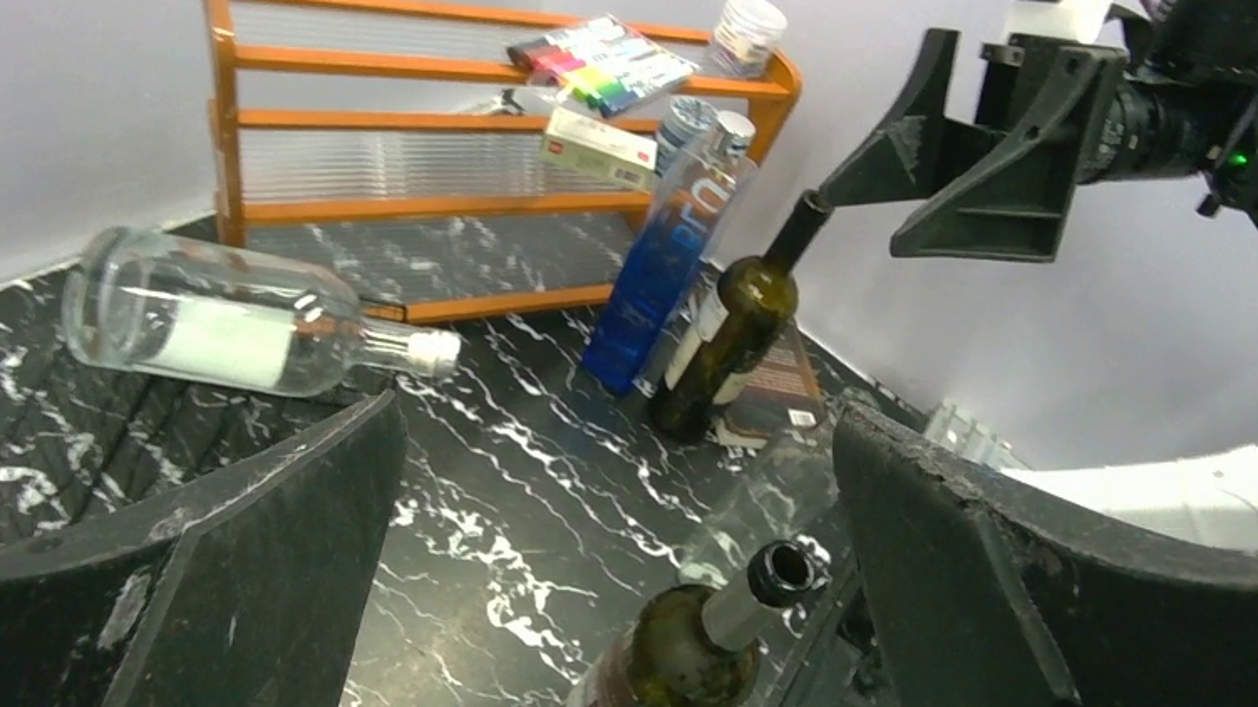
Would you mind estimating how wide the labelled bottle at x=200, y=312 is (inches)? 3.5in
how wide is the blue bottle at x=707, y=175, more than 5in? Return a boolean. False
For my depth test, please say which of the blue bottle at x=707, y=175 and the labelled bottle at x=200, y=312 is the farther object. The blue bottle
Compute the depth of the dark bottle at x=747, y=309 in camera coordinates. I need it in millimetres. 620mm
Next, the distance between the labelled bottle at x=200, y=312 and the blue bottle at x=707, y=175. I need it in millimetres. 380mm
